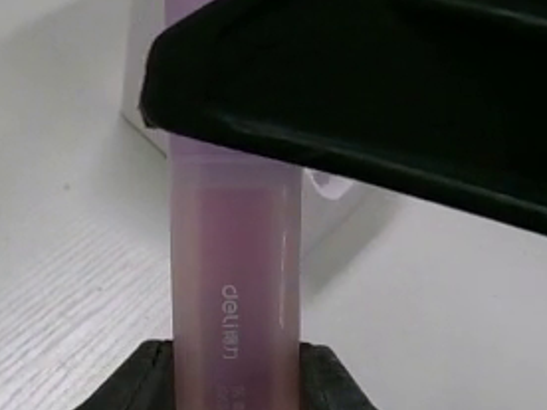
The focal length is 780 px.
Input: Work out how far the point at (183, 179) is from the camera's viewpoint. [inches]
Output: Roughly 5.3 in from the viewpoint.
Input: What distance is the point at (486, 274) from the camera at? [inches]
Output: I'd estimate 18.7 in.
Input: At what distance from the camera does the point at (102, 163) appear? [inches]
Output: Its depth is about 17.5 in.
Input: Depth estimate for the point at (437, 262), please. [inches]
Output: Around 18.5 in.
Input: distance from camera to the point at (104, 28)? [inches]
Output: It's about 19.6 in away.
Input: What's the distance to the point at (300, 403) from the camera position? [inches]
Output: It's about 5.6 in away.
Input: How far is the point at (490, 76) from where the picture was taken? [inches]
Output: Somewhere near 3.9 in.
